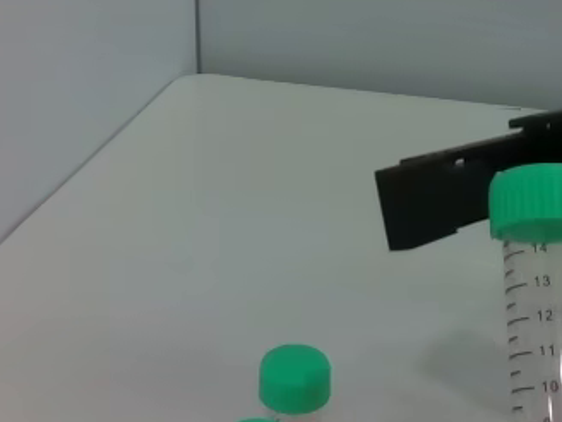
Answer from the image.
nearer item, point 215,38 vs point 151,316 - Point 151,316
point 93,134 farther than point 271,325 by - 0.159 m
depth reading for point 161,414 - 0.459 m
